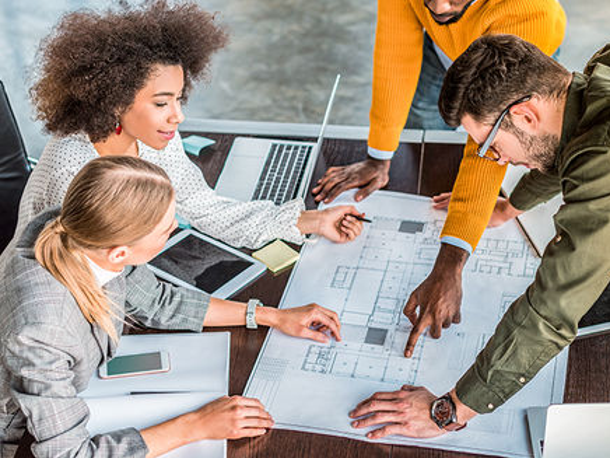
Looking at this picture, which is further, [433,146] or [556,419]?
[433,146]

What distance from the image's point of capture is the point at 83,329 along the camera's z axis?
1.65 meters

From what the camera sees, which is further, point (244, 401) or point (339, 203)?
point (339, 203)

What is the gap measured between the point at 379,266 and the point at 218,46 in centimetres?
75

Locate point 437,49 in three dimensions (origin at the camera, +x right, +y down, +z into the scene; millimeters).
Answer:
(373, -505, 2552)

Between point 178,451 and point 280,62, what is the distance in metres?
3.64

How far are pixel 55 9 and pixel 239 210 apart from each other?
3828 millimetres

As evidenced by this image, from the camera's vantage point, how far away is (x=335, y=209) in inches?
85.6

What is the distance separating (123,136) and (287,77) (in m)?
2.77

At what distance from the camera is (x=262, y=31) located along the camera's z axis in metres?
5.26

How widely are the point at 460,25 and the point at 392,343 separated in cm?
82

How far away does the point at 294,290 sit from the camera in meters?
1.97

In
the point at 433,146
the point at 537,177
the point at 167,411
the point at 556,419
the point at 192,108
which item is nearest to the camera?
the point at 556,419

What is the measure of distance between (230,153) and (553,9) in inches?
36.4

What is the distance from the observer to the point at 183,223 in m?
2.22

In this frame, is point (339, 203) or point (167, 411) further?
point (339, 203)

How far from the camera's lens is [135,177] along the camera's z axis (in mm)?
1636

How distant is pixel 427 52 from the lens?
106 inches

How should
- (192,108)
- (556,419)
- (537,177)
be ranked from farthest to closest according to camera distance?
(192,108), (537,177), (556,419)

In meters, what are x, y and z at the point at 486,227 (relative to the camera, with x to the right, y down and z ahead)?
(0.42, 0.00, 2.10)

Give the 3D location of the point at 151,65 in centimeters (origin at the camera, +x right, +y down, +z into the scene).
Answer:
(-36, -38, 213)

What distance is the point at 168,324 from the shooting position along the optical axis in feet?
6.11

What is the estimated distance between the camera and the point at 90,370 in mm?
1697
